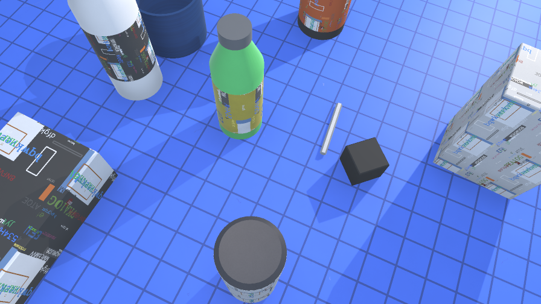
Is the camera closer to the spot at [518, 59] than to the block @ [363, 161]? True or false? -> True.
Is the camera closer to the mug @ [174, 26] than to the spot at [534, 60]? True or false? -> False.
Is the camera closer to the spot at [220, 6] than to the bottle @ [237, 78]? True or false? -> False.
